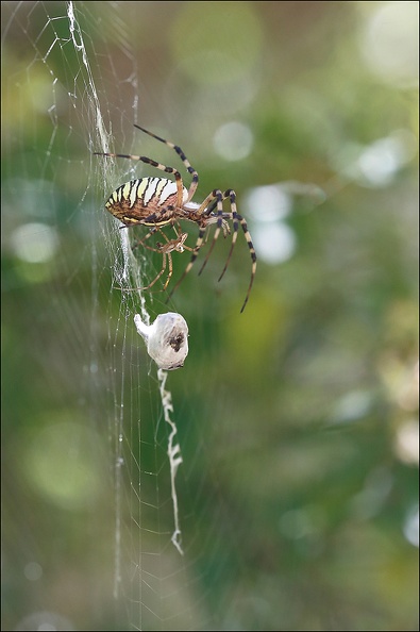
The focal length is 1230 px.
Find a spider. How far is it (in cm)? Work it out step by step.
Pixel: (174, 210)
Edge pixels: (94, 154), (255, 265)
Span in the image = √((255 - 94)² + (265 - 154)²) = 196 px
True span ≈ 2.8 cm
Distance = focal length · true span / span in the image = 1230 · 2.8 / 196 = 17.6 cm
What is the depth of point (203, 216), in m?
0.19
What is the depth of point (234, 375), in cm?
24.5
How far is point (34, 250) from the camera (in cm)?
22.8
